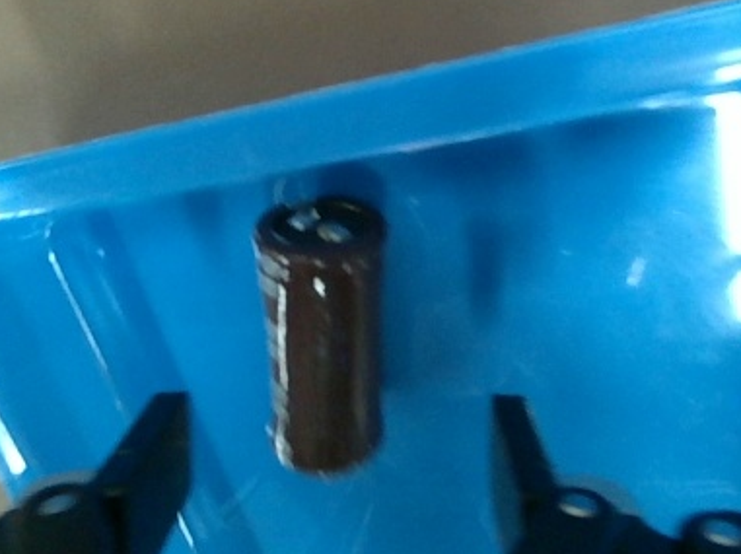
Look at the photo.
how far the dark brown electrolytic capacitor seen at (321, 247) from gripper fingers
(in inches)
The gap is 1.8 in.
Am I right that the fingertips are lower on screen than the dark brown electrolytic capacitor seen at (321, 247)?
Yes.
